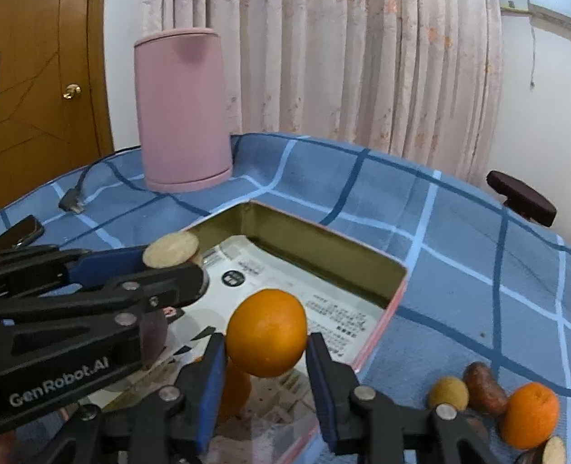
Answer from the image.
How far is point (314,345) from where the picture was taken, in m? 0.103 m.
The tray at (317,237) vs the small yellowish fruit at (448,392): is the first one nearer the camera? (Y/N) N.
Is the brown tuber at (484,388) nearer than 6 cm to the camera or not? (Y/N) N.
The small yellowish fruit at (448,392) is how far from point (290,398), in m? 0.093 m.
